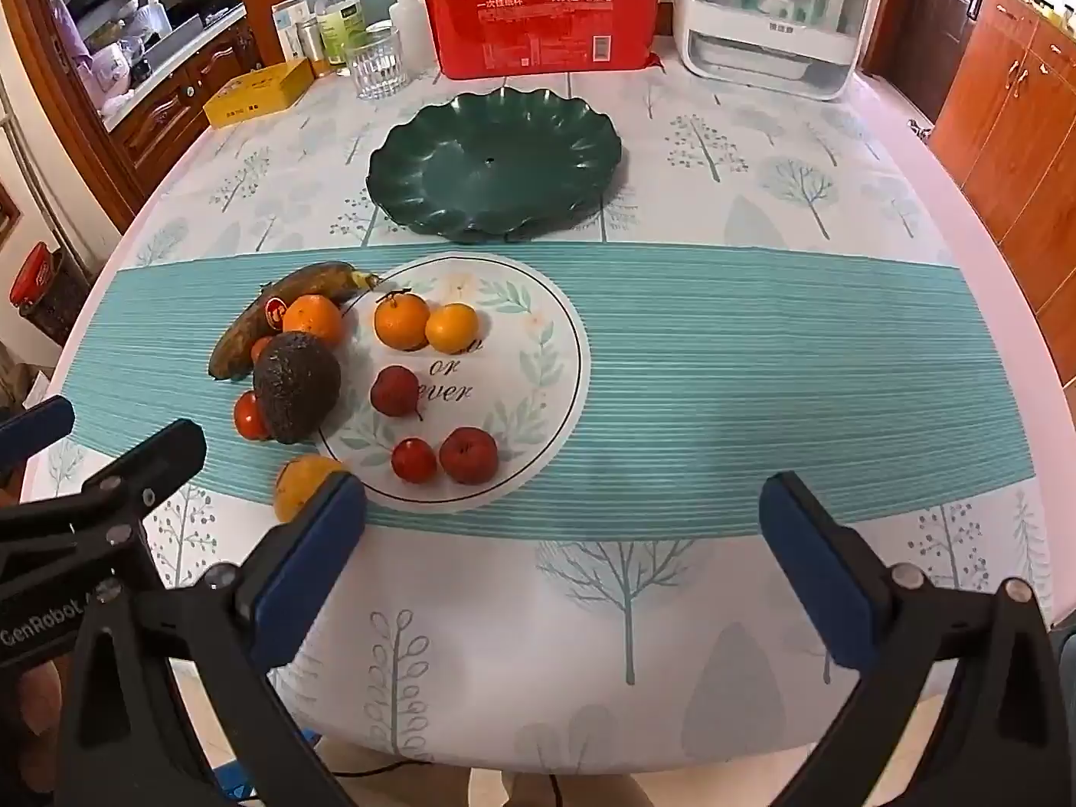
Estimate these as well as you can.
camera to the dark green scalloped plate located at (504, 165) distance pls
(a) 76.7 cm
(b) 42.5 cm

b

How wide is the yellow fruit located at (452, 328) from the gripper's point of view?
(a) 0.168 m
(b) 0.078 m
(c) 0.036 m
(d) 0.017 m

c

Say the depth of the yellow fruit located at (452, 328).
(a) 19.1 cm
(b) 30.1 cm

b

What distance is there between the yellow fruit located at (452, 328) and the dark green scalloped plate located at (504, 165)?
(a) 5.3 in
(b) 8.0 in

b

